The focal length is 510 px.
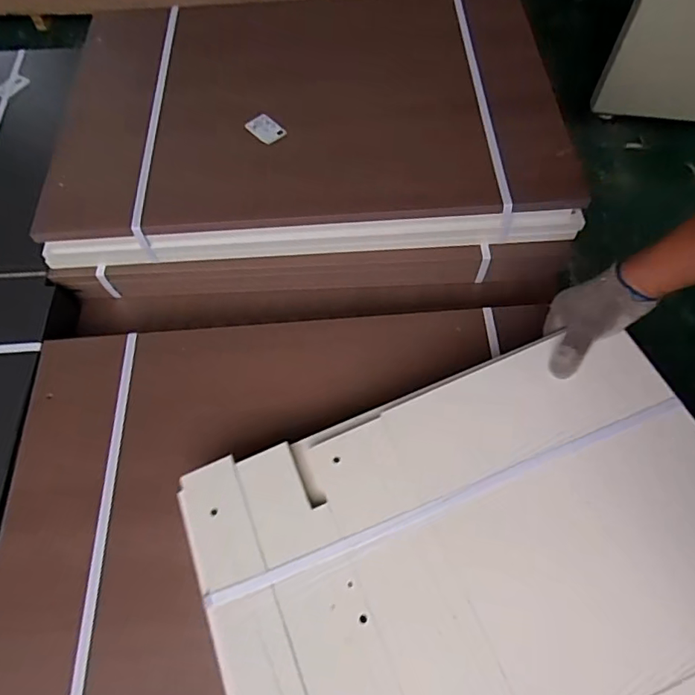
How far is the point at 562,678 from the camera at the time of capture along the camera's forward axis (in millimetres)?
443

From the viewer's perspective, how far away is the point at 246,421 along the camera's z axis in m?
0.668

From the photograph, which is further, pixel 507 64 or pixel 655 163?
pixel 655 163

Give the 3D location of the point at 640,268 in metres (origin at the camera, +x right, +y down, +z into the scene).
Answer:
(0.301, -0.081, 0.517)

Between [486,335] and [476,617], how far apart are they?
1.228 feet

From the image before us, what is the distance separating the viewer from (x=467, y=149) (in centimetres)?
80.9

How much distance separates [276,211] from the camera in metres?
0.729

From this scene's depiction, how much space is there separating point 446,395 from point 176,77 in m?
0.700

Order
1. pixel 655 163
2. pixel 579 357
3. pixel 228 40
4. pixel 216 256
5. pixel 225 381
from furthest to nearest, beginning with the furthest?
1. pixel 655 163
2. pixel 228 40
3. pixel 216 256
4. pixel 225 381
5. pixel 579 357

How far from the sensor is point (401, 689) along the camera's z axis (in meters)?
0.454

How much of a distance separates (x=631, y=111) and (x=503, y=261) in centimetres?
114.6

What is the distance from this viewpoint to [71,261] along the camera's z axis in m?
0.789

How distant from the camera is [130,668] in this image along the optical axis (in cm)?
54.1

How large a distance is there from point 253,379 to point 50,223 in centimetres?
37.3

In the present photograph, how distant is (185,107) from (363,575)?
710 millimetres

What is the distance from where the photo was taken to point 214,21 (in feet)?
3.170

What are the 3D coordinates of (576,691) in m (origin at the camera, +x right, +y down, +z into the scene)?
(0.200, 0.299, 0.438)

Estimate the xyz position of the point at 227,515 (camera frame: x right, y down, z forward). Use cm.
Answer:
(-12.5, 17.6, 53.8)

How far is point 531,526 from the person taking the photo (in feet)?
1.649

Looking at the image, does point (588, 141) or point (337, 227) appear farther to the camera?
point (588, 141)

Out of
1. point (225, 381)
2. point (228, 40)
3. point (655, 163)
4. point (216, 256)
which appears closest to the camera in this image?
point (225, 381)

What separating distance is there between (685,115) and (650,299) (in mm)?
1408
